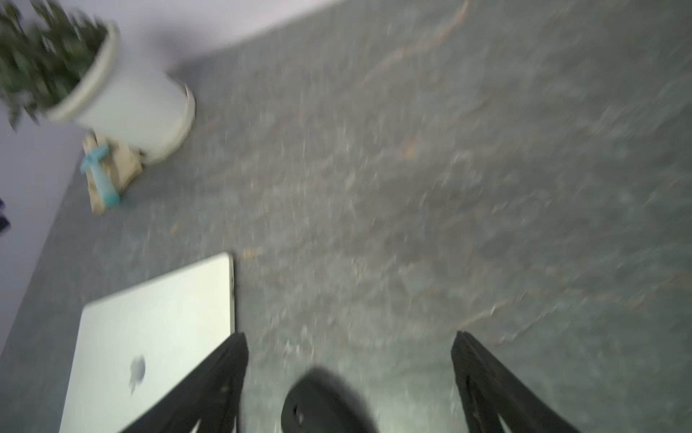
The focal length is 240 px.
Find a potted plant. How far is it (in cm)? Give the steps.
Position in the image: (73, 75)
Edge pixels: (81, 125), (108, 22)
Span in the image = √((108 − 81)² + (125 − 22)²) = 106 px
True span ≈ 14.6 cm
Distance = focal length × true span ÷ span in the image = 240 × 14.6 ÷ 106 = 33.1 cm
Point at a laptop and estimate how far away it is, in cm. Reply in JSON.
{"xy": [150, 331], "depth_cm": 33.9}
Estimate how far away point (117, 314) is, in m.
0.37
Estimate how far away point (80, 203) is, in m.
0.52
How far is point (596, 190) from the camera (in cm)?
21.5
